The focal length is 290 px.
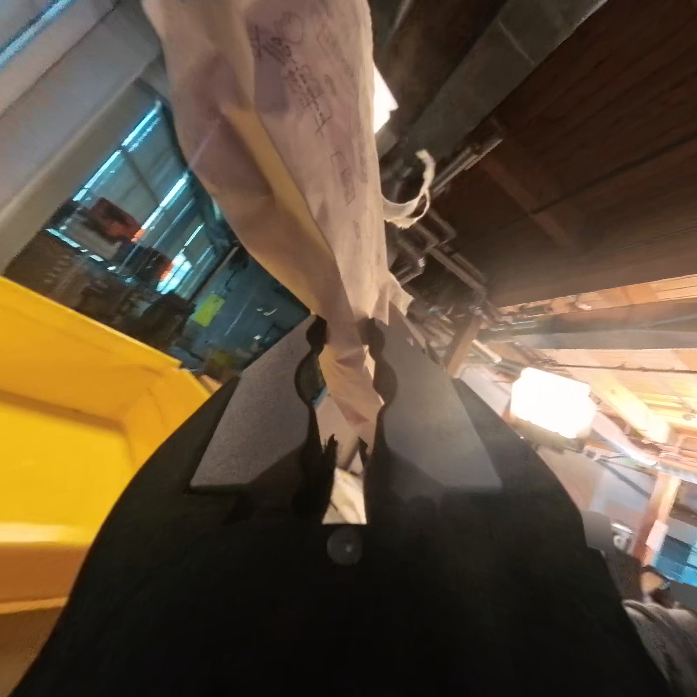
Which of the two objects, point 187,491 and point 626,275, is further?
point 626,275

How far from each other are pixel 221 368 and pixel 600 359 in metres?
5.139

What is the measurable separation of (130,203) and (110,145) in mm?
1797

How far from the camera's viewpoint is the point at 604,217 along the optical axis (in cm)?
259.3

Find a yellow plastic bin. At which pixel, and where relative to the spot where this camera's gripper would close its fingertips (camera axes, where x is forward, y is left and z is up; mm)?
[68,415], offset (179, 318, -91)

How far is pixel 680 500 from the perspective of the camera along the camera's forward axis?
4.882m

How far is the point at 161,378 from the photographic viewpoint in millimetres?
403

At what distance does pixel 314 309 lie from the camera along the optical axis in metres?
0.116

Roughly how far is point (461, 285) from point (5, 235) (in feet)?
15.023

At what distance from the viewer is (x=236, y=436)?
7.4 cm

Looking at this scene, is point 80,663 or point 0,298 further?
point 0,298

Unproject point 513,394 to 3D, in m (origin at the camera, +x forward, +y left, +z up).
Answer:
(1.167, -0.657, -0.182)

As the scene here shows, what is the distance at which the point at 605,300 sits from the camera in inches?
115.79

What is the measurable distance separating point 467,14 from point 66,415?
2.859 m

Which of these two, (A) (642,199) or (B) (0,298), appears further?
(A) (642,199)

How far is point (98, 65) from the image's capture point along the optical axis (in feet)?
7.957

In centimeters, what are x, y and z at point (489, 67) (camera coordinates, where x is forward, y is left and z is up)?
(161.4, -78.0, 155.0)

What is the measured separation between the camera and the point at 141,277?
4163 millimetres
